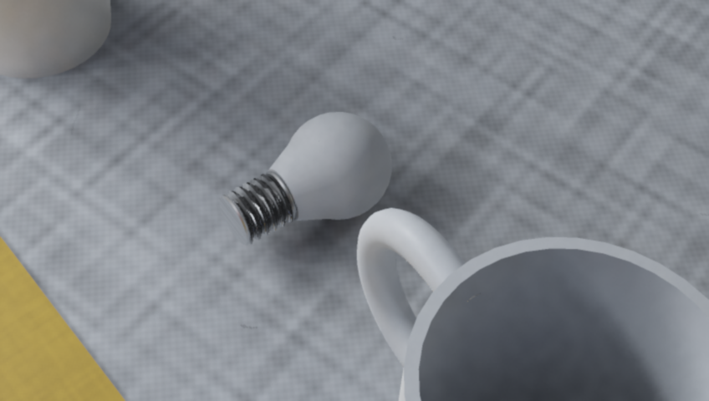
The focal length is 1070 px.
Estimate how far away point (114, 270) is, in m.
0.32
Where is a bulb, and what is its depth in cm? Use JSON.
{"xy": [313, 178], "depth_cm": 30.8}
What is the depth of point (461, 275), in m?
0.23
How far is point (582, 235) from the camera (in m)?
0.33
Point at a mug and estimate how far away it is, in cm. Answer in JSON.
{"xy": [534, 319], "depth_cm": 25.8}
